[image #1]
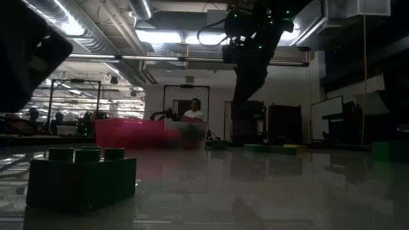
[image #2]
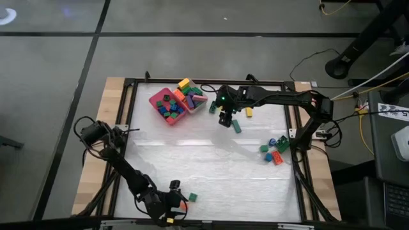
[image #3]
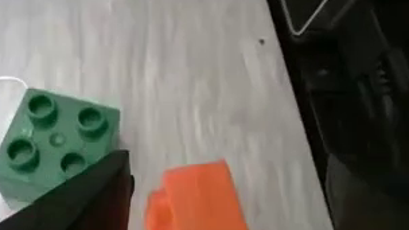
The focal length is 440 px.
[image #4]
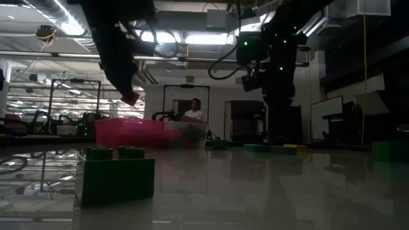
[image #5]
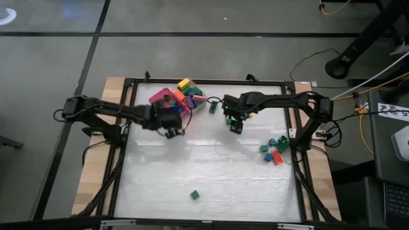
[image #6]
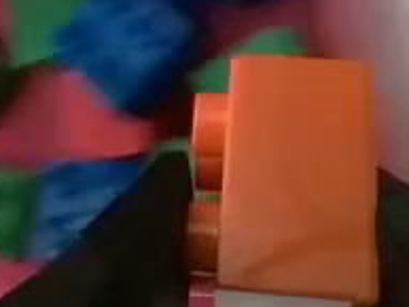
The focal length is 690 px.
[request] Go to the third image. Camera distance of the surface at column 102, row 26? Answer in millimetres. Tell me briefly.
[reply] About 183 mm from the camera.
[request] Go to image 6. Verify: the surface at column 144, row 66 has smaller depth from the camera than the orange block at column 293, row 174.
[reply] no
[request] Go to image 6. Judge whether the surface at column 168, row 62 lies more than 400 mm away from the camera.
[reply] no
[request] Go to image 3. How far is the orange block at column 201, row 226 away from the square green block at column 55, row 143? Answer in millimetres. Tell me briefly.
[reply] Around 52 mm, point to point.
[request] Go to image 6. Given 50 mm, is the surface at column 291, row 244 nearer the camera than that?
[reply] no
